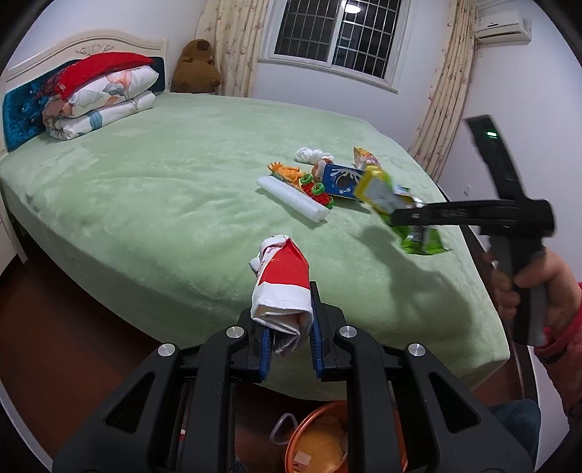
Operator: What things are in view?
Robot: A bed with a green sheet, folded bedding, a brown plush toy, several small packets and items, curtains, a window, an air conditioner, and a person's hand holding a black gripper.
Operator: Looking from the camera, how much further away is the surface at [465, 184] than the surface at [266, 104] in meters? Round it.
Robot: Roughly 0.32 meters.
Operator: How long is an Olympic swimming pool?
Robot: An Olympic swimming pool is 50 metres long.
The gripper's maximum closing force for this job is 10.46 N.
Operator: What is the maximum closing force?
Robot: The maximum closing force is 10.46 N.
Operator: Report the depth value at the brown plush toy located at [197, 66]. I need it in meters. Round it.
Robot: Roughly 1.65 meters.
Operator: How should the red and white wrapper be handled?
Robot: Grip it gently so that it doesn't get crushed or torn.
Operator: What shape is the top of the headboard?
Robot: A curved arch
